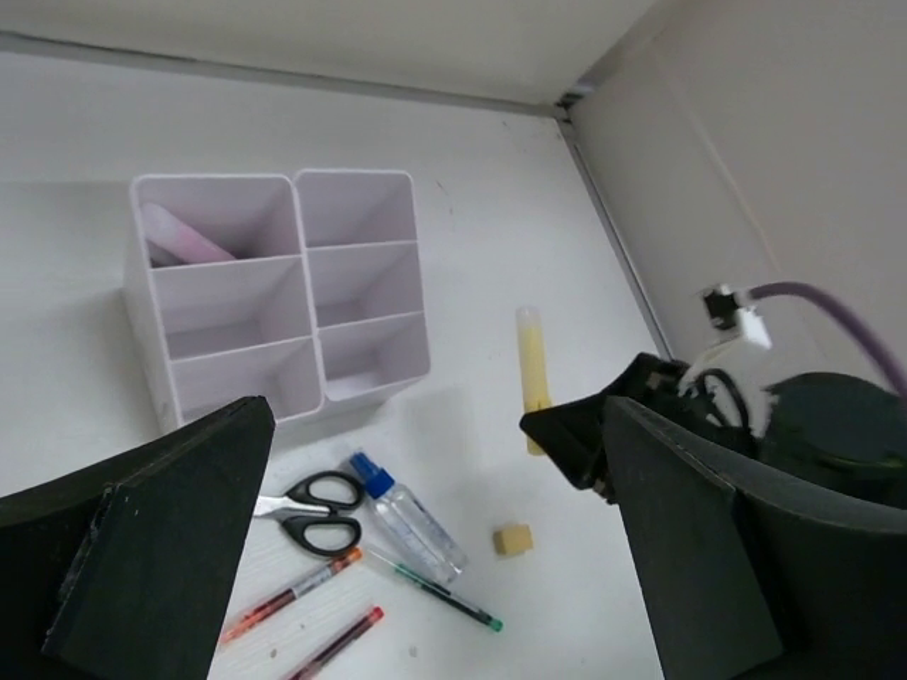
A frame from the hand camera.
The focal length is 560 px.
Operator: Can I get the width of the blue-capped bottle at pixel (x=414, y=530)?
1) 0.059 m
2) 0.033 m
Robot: 2
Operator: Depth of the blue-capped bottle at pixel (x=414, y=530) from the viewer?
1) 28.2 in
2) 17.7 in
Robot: 2
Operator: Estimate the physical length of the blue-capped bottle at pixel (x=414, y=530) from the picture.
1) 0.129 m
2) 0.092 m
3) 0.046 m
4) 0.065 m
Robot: 1
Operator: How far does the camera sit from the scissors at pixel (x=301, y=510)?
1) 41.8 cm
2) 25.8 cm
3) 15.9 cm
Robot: 1
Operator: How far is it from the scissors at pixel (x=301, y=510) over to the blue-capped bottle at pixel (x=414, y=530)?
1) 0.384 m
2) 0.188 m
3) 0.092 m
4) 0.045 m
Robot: 3
